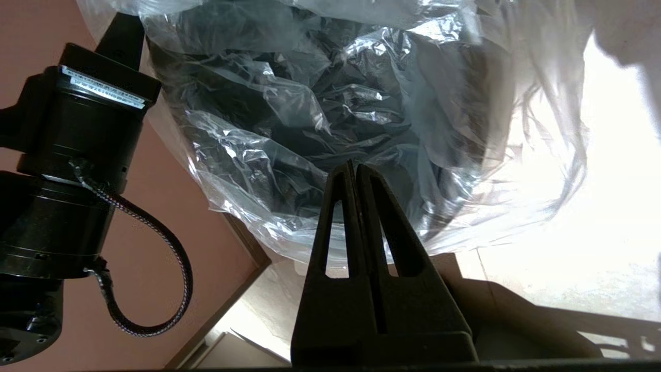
> If I'm looking through this camera, how far away is the surface at <81, 308>?
Approx. 0.655 m.
> Can you see whether the surface at <220, 282> or the surface at <610, 109> is farther from the camera?
The surface at <220, 282>.
> Checking: how far is the surface at <110, 149> from the surface at <95, 192>?
Approx. 0.031 m.
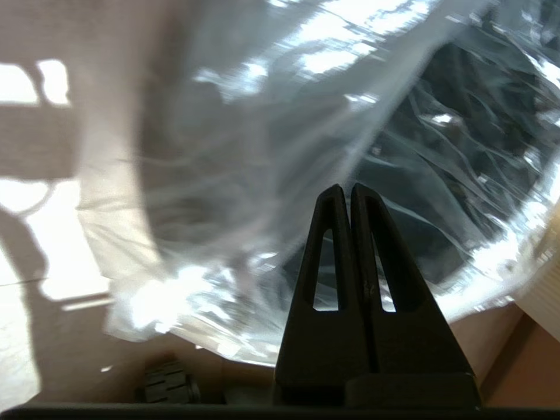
> If I'm looking through this camera, how far away is the surface at <111, 397>?
Approx. 0.587 m.
> Can you see whether the surface at <84, 83> or the surface at <227, 388> is farther from the camera?
The surface at <227, 388>.
> Checking: how far is the surface at <2, 214> from the surface at <70, 69>?
Approx. 0.167 m.
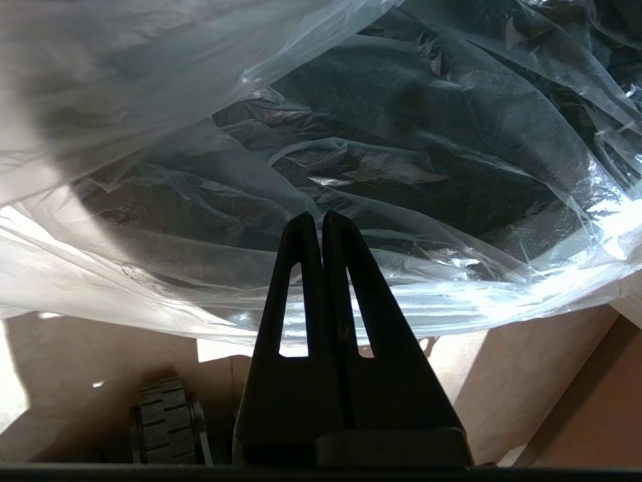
> If I'm looking through this camera, how far away is the surface at <468, 372>?
Approx. 0.875 m.
> Can you see whether the surface at <196, 416> or the surface at <551, 438> is farther from the camera?
The surface at <551, 438>.
> Checking: how far is the surface at <551, 438> from the surface at <196, 416>?
Approx. 0.963 m.
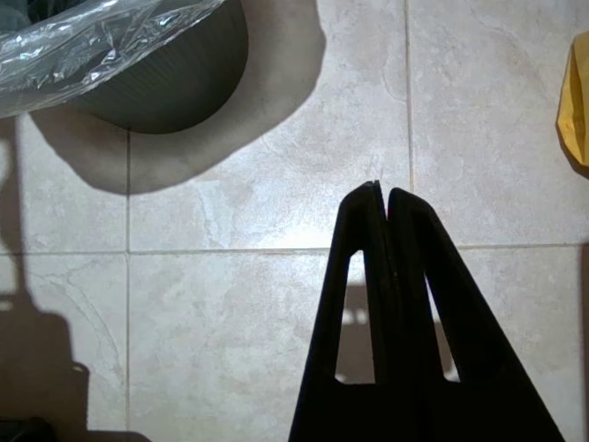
> If I'm looking through this camera, how far away is the surface at <59, 186>?
Approx. 0.622 m.
> Checking: how far is the surface at <112, 196> from the surface at <293, 0>?
Approx. 0.280 m.
